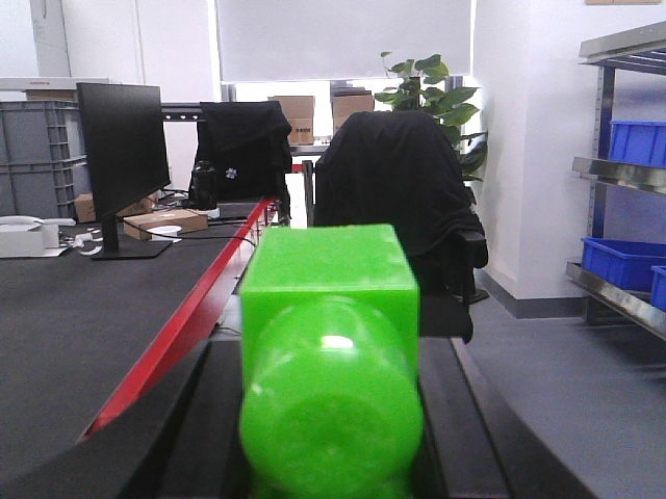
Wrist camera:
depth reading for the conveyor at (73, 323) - 0.97 metres
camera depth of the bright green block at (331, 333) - 0.08 metres
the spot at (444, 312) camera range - 1.77 metres
